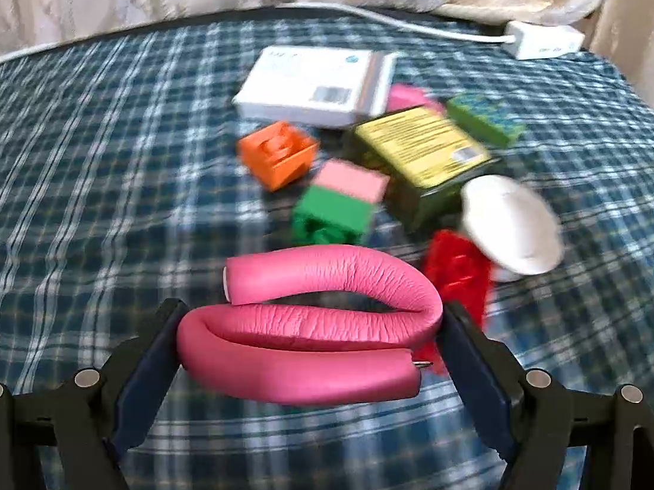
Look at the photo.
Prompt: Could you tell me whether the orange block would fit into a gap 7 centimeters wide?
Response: Yes.

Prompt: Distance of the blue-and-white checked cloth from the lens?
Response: It's 20 centimeters away.

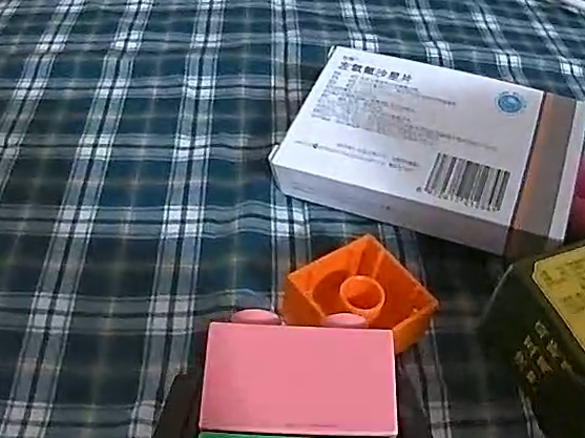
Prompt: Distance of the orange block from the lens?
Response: It's 18 centimeters away.

